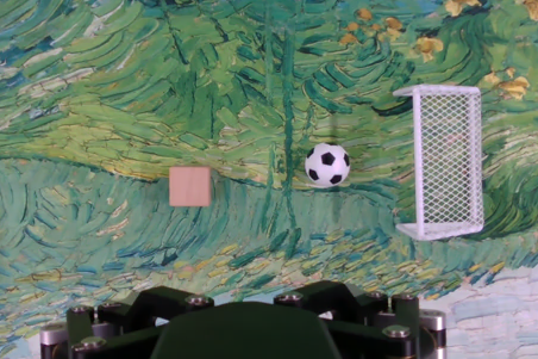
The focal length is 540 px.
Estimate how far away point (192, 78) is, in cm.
44.3
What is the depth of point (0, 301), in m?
0.45
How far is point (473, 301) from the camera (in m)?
0.45
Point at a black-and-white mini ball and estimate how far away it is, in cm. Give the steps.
Pixel: (329, 166)
Opposite edges: (305, 165), (349, 165)
Span in the image = 349 - 305 = 44 px
Actual span ≈ 3.4 cm
Depth = focal length * actual span / span in the image = 540 * 3.4 / 44 = 41.7 cm
